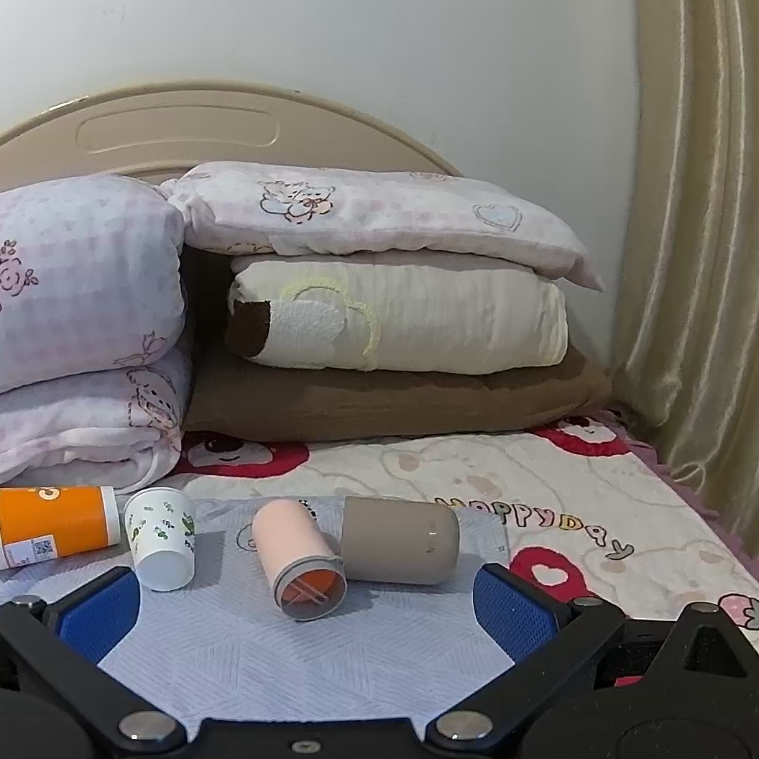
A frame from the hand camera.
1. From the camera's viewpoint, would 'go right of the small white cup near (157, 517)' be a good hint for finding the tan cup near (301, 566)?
Yes.
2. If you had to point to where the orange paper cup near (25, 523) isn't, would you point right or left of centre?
Right.
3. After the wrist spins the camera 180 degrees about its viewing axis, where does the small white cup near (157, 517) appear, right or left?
Right.
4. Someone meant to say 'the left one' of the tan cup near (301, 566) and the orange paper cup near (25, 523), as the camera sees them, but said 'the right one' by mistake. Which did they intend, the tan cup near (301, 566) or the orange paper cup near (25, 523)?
The orange paper cup.
